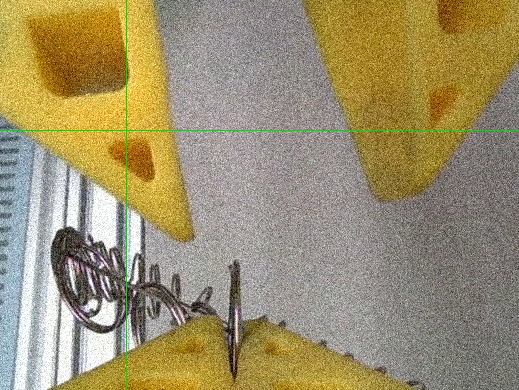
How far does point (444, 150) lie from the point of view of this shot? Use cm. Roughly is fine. Depth: 8 cm.
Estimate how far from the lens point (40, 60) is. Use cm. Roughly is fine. The depth is 6 cm.
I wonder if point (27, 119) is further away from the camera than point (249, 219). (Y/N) N
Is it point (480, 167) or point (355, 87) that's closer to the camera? Point (355, 87) sits closer.
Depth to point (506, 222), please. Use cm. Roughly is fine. Depth: 42 cm.
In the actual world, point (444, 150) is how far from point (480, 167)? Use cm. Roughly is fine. About 39 cm, straight-line.
